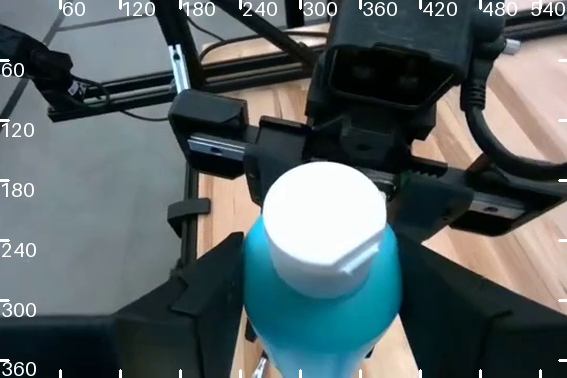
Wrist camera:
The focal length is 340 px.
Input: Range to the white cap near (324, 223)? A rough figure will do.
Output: 3 inches
